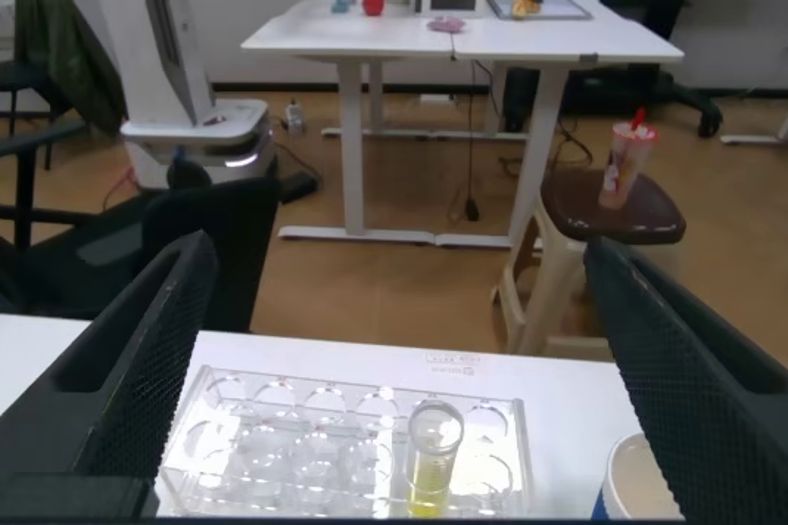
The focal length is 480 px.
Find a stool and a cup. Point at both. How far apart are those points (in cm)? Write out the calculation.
Stool: pixel (644, 226), depth ≈ 104.1 cm
Cup: pixel (631, 145), depth ≈ 98.9 cm
Difference across the image ≈ 17.4 cm
Depth difference = 104.1 - 98.9 = 5.2 cm
Distance = √(difference across the image² + depth difference²) = √(17.4² + 5.2²) = 18.2 cm
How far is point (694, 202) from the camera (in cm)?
197.2
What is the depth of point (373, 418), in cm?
36.7
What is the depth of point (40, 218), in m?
1.08
